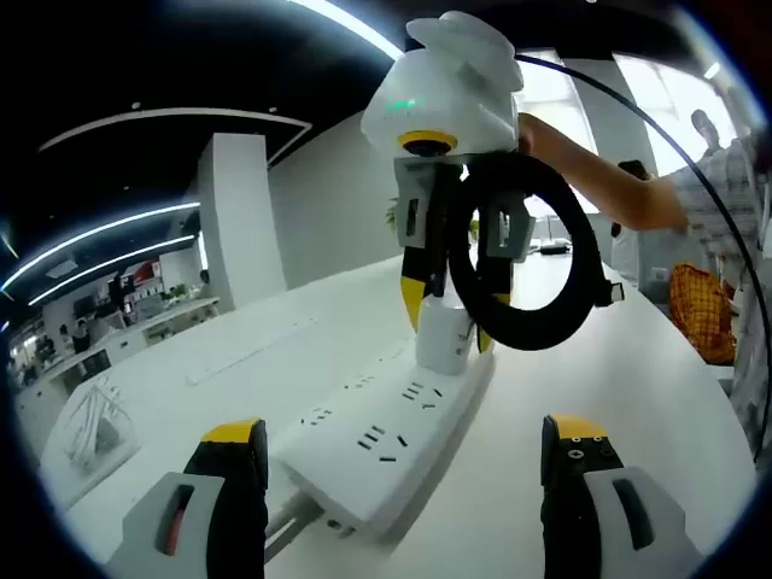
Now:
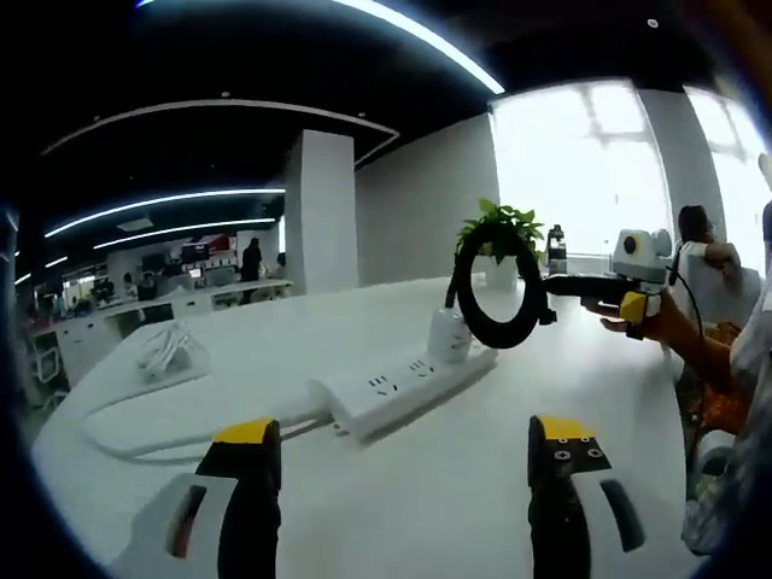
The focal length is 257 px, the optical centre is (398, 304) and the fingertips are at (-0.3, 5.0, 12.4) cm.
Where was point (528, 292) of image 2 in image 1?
[577, 257]
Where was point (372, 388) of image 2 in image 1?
[370, 454]
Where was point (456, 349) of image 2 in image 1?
[461, 354]
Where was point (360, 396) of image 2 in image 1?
[356, 477]
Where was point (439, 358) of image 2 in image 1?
[438, 371]
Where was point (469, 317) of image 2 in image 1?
[475, 308]
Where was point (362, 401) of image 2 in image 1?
[362, 488]
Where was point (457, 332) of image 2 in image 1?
[463, 330]
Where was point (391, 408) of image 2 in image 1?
[409, 483]
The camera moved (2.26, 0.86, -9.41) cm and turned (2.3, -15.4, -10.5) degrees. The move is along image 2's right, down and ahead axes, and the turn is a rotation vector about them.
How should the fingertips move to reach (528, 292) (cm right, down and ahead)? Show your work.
In image 1: (577, 257)
Lens distortion: too large to triangulate
Depth by eye ~ 16.2 cm
Right of the camera ~ 9.0 cm
Down from the camera ~ -0.9 cm
Offset = (right, down, depth) - fingertips = (9.0, -0.9, 16.2) - (-0.3, 5.0, 12.4) = (9.3, -5.9, 3.8) cm
Between the fingers? no
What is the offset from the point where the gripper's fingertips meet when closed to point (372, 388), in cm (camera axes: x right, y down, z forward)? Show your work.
In image 1: (370, 454)
Lens distortion: too large to triangulate
Depth by eye ~ 20.3 cm
Right of the camera ~ -2.2 cm
Down from the camera ~ 6.9 cm
Offset = (right, down, depth) - fingertips = (-2.2, 6.9, 20.3) - (-0.3, 5.0, 12.4) = (-1.9, 1.9, 7.9) cm
Between the fingers? no
